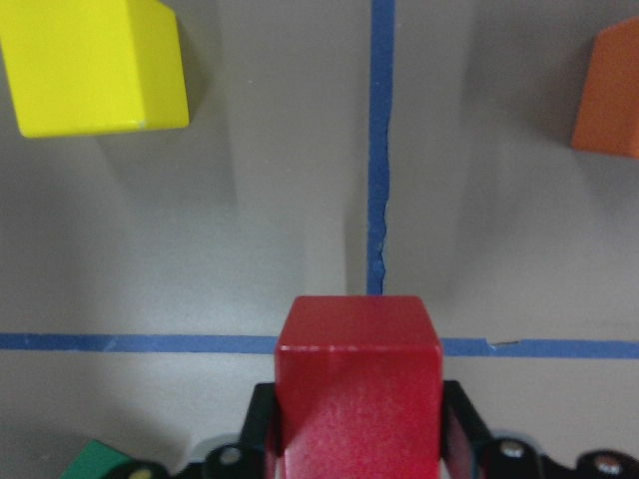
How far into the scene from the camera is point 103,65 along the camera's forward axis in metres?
0.16

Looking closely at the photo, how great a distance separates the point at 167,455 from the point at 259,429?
0.17 meters

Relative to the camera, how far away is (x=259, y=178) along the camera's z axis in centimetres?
21.7

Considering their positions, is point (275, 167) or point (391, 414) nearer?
point (391, 414)

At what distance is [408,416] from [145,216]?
0.511 ft

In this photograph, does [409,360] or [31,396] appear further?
[31,396]

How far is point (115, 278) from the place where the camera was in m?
0.24

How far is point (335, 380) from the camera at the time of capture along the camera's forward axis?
0.14 m

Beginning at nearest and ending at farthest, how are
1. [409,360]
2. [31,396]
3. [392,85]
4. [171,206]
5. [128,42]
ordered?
[409,360] < [128,42] < [392,85] < [171,206] < [31,396]

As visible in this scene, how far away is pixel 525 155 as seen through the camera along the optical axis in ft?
0.68

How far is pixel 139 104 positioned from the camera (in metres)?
0.16

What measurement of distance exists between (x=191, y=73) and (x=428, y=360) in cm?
15.8

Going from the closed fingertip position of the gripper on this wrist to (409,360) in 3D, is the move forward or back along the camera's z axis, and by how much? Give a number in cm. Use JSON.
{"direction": "back", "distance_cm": 2.3}

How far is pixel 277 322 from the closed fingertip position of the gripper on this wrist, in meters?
0.08

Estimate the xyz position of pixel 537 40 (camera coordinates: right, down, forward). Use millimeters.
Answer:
(90, -84, 194)

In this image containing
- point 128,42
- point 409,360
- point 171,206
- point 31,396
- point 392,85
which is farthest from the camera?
point 31,396

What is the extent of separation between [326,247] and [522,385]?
0.12 metres

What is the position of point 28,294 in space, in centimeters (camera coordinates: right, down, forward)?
(-15.3, 2.9, 24.2)

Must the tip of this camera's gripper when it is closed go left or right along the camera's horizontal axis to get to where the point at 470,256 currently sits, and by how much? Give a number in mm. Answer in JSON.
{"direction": "right", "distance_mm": 59}

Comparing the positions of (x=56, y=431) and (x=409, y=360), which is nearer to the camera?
(x=409, y=360)

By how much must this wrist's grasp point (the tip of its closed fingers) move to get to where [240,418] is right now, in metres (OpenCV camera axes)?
(-0.056, 0.039, 0.091)

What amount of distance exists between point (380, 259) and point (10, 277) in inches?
7.53

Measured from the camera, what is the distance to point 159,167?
0.720 feet

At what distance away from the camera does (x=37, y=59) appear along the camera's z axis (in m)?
0.16

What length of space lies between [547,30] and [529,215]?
78 millimetres

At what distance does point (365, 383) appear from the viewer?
139 millimetres

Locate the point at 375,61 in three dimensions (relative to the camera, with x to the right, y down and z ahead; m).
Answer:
(0.023, -0.077, 0.201)
